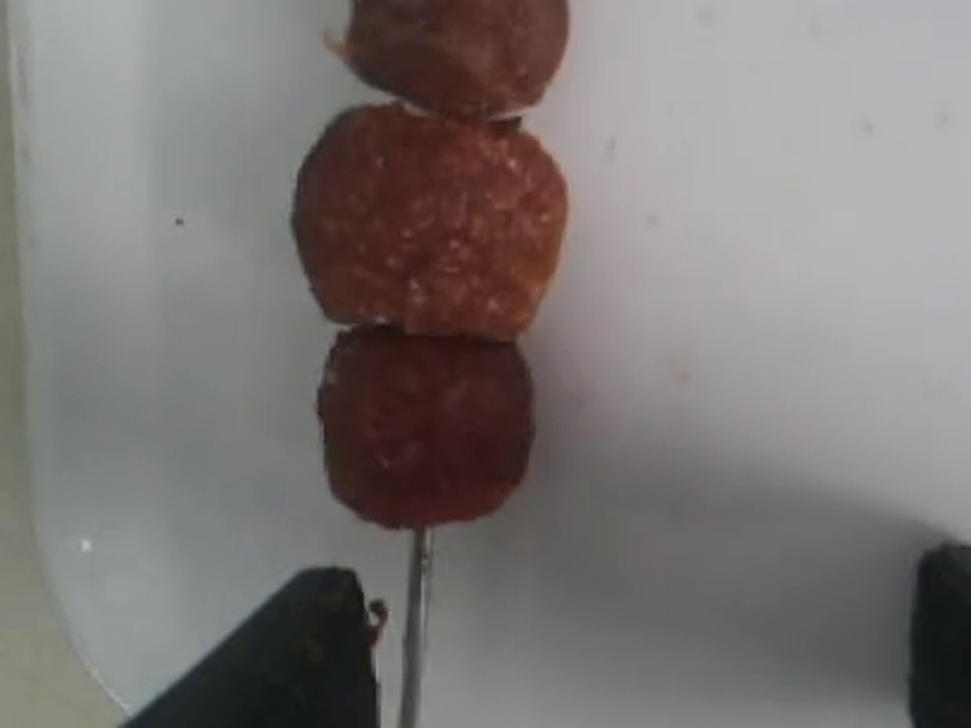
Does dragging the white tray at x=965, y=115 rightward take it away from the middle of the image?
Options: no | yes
yes
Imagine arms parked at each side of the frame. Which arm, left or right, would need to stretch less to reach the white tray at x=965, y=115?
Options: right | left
right
